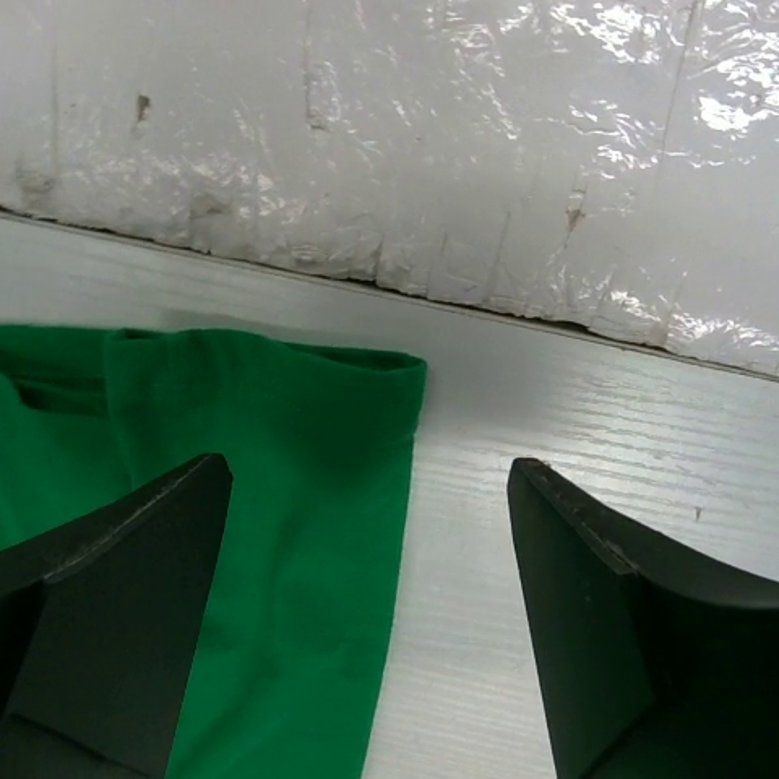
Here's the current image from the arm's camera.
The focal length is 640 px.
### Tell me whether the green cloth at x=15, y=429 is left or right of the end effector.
Left.

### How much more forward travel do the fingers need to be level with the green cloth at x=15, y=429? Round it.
2 centimetres.

